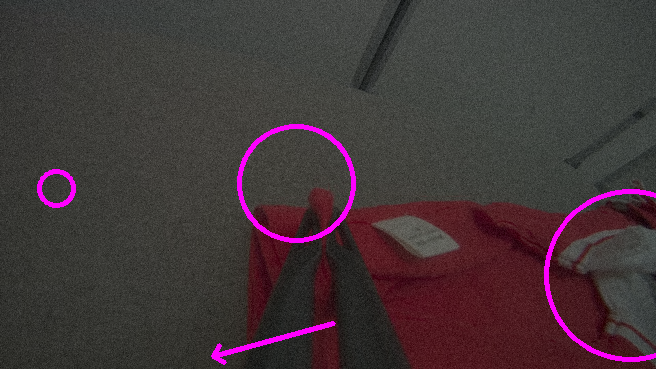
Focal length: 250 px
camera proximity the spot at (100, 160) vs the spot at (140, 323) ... spot at (140, 323)
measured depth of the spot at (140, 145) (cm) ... 15.6
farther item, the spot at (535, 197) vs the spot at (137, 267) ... spot at (535, 197)
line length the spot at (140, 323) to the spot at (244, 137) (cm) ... 13.3
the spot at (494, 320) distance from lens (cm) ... 16.2
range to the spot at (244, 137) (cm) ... 19.1
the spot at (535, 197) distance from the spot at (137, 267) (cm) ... 40.8
